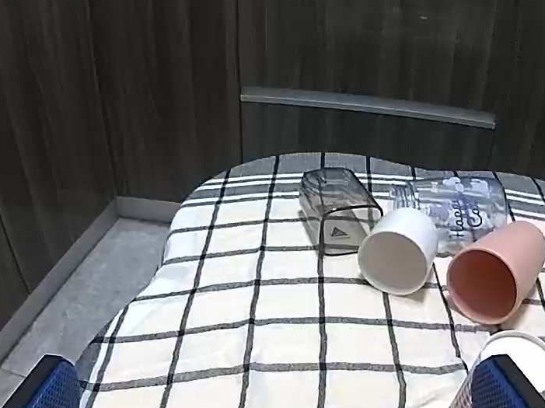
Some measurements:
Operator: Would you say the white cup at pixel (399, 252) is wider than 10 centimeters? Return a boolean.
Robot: false
